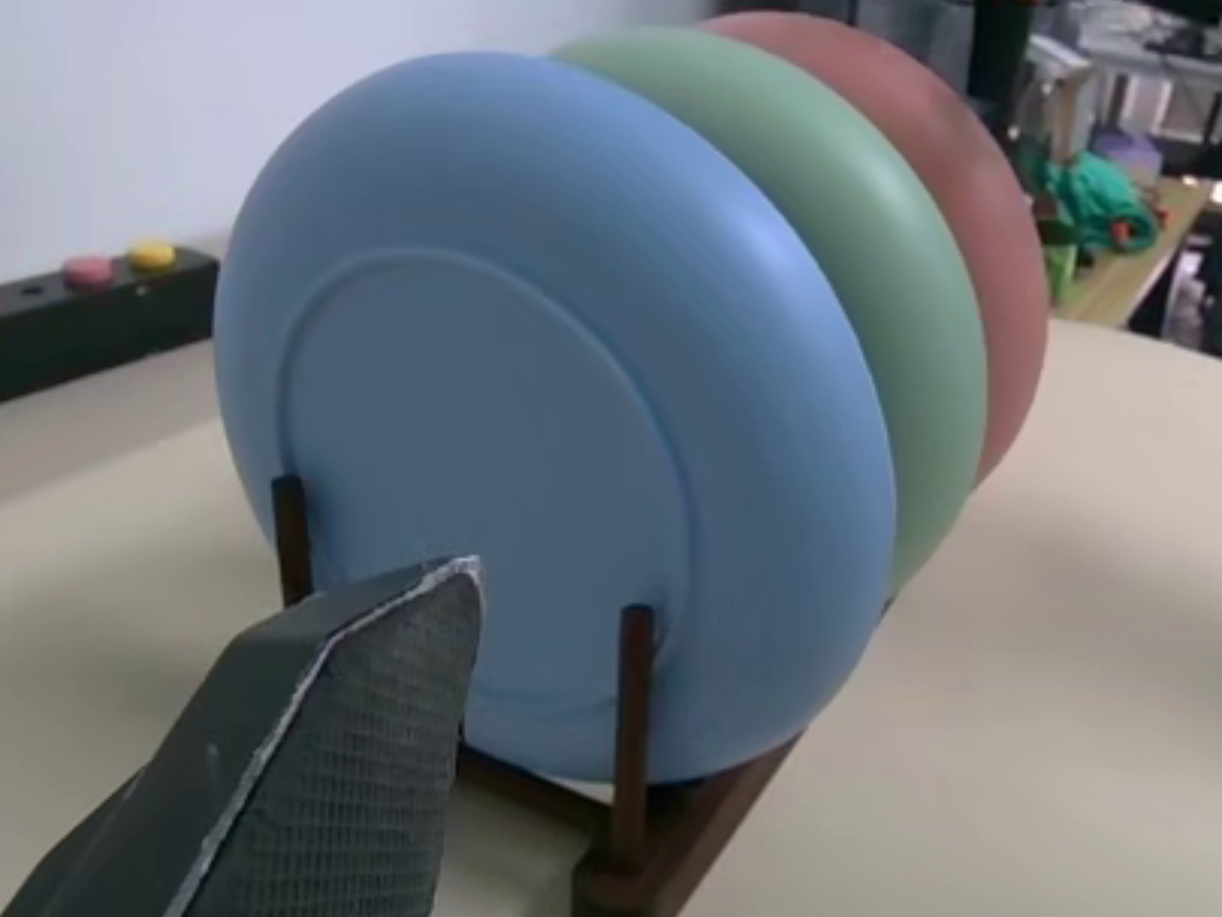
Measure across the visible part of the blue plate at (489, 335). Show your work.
True size ≈ 17.2 cm
Edges: (294, 132), (831, 692)
Size in pixels = √((831 − 294)² + (692 − 132)²) = 776 px
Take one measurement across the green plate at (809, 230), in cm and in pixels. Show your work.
True size ≈ 13.7 cm
Edges: (685, 32), (970, 484)
Size in pixels = √((970 − 685)² + (484 − 32)²) = 534 px
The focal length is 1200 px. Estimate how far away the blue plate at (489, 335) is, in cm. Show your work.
Depth = focal length × true size / size in pixels = 1200 × 17.2 / 776 = 26.6 cm
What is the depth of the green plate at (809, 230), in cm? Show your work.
Depth = focal length × true size / size in pixels = 1200 × 13.7 / 534 = 30.8 cm
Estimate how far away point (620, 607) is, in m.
0.267
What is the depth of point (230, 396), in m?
0.295
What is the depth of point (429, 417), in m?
0.268
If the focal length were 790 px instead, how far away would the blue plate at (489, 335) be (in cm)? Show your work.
Depth = focal length × true size / size in pixels = 790 × 17.2 / 776 = 17.5 cm
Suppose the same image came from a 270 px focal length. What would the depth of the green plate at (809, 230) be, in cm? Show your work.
Depth = focal length × true size / size in pixels = 270 × 13.7 / 534 = 6.9 cm
